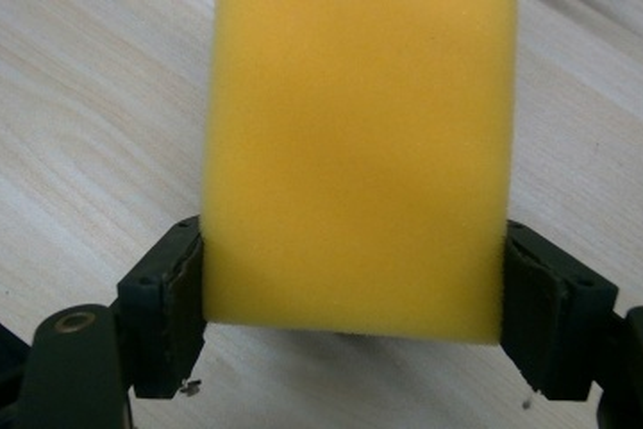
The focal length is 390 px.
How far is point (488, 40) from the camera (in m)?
0.080
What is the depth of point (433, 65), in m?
0.081
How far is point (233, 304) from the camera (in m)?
0.085
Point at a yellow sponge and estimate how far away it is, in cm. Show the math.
Position in the image: (361, 122)
Edge pixels: (205, 155), (508, 172)
Size in the image = √((508 - 205)² + (172 - 155)²) = 303 px
Physical size ≈ 6.5 cm
Depth = focal length × physical size / size in the image = 390 × 6.5 / 303 = 8.4 cm
